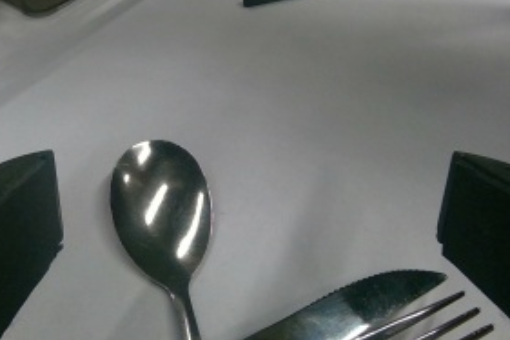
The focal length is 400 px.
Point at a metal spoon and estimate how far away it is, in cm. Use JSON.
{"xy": [162, 208], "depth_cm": 13.7}
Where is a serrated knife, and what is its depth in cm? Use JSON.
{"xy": [345, 306], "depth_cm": 12.8}
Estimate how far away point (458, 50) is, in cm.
24.1
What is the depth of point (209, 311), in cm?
12.6
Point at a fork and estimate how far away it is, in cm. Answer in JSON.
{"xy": [436, 330], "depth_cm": 12.9}
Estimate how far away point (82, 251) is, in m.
0.13
